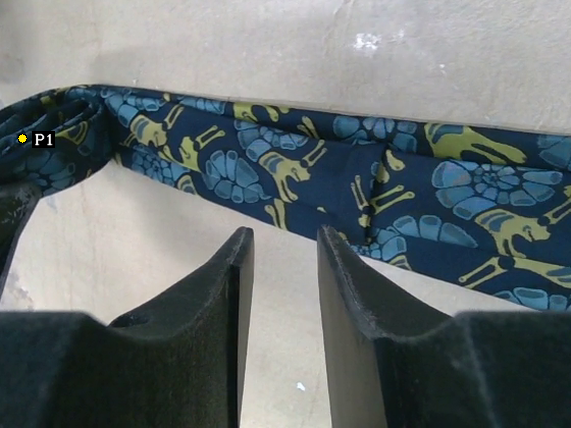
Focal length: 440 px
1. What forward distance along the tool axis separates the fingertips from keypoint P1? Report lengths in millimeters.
86 mm.
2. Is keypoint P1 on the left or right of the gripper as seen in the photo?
Left.
